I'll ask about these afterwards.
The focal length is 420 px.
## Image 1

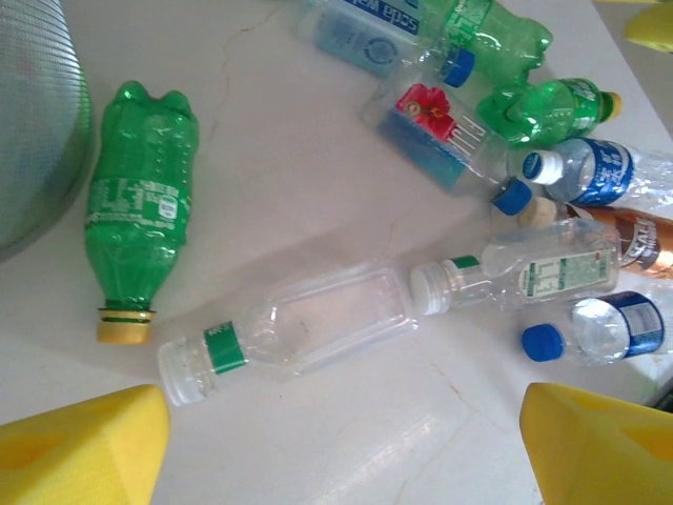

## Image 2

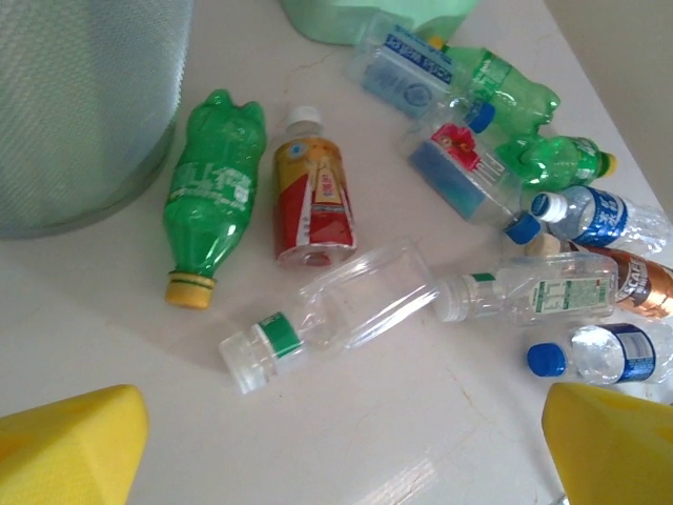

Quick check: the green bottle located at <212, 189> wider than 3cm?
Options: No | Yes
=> Yes
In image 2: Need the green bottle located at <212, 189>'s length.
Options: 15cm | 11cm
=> 15cm
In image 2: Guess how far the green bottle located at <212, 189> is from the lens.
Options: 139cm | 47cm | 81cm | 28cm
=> 28cm
